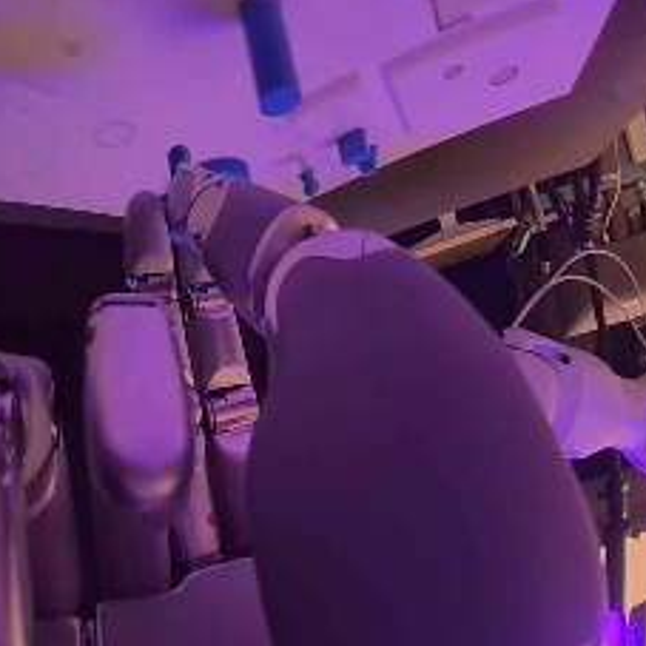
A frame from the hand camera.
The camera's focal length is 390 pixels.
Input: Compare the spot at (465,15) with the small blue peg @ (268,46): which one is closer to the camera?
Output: The small blue peg @ (268,46).
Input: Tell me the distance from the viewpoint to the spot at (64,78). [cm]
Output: 13.3 centimeters.
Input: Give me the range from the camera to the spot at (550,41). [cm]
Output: 21.6 centimeters.
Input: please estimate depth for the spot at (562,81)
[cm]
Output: 28.2 centimeters.
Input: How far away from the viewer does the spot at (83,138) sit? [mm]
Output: 179 millimeters.
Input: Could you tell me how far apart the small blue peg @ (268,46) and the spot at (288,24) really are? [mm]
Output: 49 millimeters.
